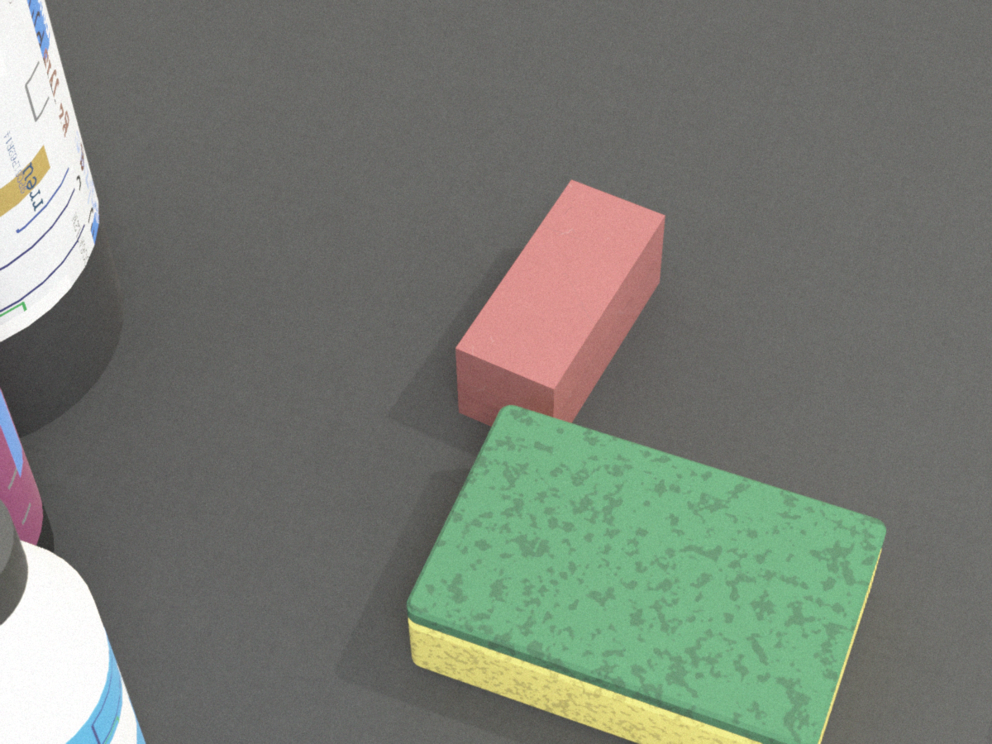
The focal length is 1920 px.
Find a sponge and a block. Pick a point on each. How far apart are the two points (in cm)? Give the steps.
Sponge: pixel (642, 589), depth ≈ 45.3 cm
Block: pixel (561, 307), depth ≈ 50.4 cm
Difference across the image ≈ 7.0 cm
Depth difference = 50.4 - 45.3 = 5.1 cm
Straight-line distance = √(difference across the image² + depth difference²) = √(7.0² + 5.1²) = 8.7 cm
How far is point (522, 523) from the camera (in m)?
0.464
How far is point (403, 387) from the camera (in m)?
0.524
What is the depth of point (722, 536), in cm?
46.1
